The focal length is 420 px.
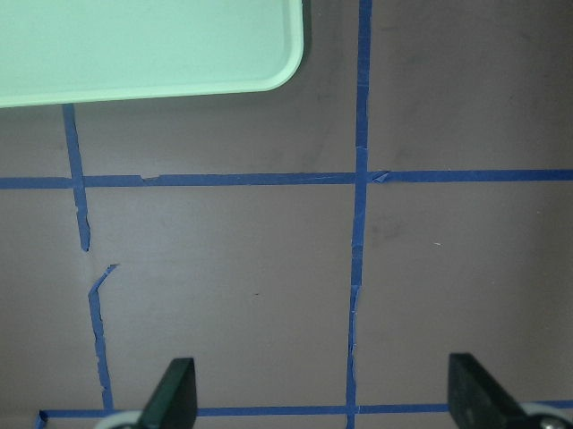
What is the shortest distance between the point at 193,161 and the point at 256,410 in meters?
0.26

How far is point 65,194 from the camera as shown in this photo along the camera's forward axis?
0.36 m

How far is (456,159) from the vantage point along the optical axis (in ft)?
1.18

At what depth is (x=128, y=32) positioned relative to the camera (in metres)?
0.33

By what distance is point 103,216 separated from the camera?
0.37 meters

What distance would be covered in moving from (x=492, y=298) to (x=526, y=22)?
24.3 centimetres

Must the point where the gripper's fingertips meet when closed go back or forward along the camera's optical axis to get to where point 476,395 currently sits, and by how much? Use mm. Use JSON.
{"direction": "back", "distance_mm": 38}

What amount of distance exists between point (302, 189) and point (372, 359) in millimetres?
187

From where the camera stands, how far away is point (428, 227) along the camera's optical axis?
375 millimetres

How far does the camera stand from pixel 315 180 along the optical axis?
362mm

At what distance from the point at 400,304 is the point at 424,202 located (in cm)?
10.1

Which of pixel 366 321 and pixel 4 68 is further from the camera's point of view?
pixel 366 321

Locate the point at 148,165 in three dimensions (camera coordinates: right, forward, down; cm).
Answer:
(-11.9, 35.5, -4.3)

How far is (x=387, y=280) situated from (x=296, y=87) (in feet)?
0.63

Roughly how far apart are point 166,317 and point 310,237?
15.8cm

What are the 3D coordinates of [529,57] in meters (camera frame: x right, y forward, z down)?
(0.197, 0.337, -0.129)

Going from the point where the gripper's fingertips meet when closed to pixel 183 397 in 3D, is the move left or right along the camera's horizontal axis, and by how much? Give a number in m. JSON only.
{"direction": "left", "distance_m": 0.045}

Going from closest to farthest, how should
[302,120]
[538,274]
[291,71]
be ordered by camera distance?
[291,71] → [302,120] → [538,274]

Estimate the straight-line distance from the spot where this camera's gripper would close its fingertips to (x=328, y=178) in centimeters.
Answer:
22.2

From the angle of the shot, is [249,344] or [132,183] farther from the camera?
[249,344]

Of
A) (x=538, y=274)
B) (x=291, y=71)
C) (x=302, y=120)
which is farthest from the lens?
(x=538, y=274)

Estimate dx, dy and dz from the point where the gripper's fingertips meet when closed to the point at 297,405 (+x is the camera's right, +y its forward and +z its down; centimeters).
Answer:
(-0.2, 26.4, 13.6)

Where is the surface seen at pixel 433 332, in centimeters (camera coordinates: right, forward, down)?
(14.2, 40.4, 11.3)

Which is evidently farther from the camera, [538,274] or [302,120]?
[538,274]

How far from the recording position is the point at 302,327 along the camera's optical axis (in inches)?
15.76

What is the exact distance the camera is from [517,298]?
396 millimetres

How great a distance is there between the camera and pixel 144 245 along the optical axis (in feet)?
1.23
